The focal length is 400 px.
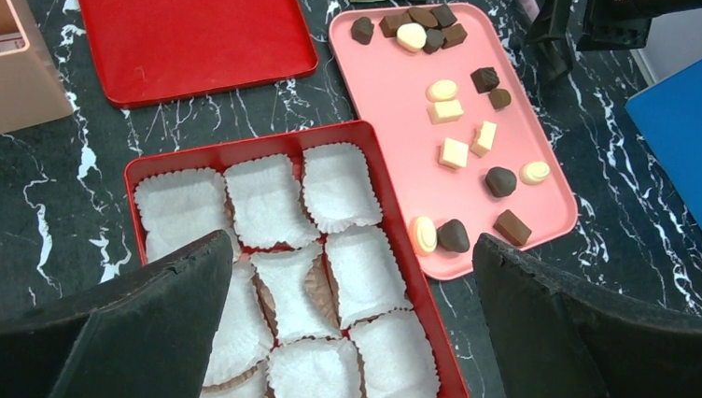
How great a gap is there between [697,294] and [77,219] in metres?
0.671

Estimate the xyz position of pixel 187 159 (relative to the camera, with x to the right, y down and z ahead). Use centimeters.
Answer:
(-12.8, -3.1, 31.6)

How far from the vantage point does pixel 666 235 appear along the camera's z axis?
19.64 inches

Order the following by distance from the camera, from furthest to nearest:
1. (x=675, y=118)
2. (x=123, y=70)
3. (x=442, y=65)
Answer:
(x=675, y=118)
(x=442, y=65)
(x=123, y=70)

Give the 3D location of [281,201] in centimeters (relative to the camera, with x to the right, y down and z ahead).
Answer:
(-6.0, 0.2, 35.1)

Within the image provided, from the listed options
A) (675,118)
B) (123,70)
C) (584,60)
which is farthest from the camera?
(584,60)

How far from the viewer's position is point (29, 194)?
0.315 metres

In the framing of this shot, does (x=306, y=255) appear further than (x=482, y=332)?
No

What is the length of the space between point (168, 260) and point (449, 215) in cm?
33.8

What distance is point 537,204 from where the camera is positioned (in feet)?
1.479

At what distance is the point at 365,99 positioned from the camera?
1.403 feet

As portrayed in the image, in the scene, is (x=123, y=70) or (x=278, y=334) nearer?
(x=278, y=334)

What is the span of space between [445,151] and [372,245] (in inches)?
5.18

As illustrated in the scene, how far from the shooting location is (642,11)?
393 millimetres

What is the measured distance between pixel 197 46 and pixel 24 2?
0.138 metres

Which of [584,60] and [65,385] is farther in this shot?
[584,60]

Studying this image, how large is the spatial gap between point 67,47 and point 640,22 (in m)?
0.586

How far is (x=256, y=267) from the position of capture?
0.333 m

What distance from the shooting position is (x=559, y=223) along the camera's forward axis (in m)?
0.452

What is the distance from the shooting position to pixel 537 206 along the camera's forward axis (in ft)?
1.477

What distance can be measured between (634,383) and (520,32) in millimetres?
565

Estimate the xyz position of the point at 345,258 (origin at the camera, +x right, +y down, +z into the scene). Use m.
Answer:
(-0.004, 0.052, 0.357)

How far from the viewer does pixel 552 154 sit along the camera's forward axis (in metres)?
0.464
